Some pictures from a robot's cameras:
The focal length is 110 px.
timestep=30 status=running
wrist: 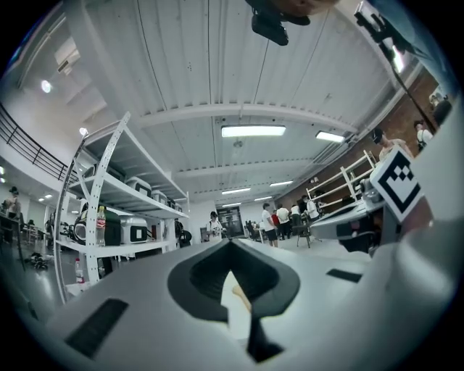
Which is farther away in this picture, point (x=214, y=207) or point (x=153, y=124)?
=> point (x=214, y=207)
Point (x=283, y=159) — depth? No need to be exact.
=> approx. 3.5 m
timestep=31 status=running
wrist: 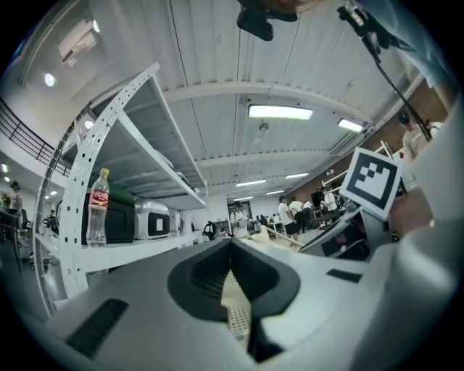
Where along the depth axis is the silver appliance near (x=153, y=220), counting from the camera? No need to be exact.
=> approx. 0.6 m
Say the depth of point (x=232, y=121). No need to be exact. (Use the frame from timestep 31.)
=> approx. 1.9 m
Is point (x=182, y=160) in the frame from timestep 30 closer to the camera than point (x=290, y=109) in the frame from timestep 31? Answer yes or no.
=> no
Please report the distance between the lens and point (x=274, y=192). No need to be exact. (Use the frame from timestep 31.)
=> approx. 4.9 m
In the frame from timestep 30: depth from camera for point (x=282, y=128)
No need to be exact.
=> approx. 1.7 m
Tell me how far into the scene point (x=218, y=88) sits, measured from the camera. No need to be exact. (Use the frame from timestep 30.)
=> approx. 1.3 m
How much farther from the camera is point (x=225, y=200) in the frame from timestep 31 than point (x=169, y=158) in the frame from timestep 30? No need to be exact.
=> 3.0 m
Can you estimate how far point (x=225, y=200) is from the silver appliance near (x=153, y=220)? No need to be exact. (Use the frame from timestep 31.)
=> approx. 4.9 m
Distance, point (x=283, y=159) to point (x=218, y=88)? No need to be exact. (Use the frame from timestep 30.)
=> approx. 3.0 m
